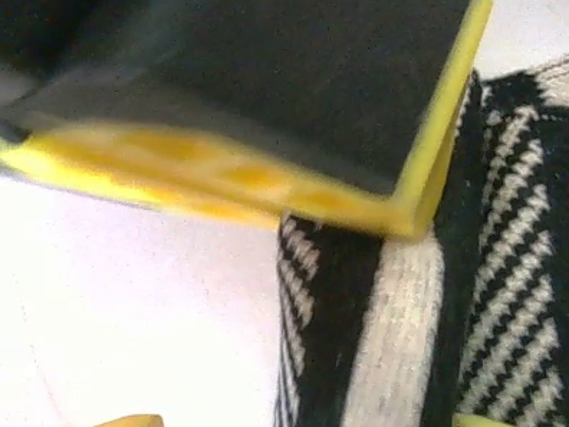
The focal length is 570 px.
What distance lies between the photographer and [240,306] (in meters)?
0.130

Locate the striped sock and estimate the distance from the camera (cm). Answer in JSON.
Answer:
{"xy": [530, 317], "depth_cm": 9.8}

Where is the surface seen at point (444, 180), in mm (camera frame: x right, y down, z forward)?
(26, -5, 92)

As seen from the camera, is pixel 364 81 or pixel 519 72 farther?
pixel 519 72

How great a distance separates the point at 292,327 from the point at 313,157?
44mm

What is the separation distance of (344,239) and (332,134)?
0.117 feet

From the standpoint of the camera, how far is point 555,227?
0.101 metres

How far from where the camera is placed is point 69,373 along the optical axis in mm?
143

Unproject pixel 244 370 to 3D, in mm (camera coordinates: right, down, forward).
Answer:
(-9, 35, 124)

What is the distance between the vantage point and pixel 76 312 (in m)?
0.148

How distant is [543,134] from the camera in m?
0.107

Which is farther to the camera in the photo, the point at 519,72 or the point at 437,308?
the point at 519,72

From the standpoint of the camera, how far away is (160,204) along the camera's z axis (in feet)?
0.288

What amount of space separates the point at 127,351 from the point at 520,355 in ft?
0.298

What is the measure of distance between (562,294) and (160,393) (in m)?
0.090

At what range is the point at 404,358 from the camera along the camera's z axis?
0.079 meters

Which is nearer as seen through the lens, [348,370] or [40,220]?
[348,370]

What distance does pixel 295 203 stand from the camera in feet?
0.228
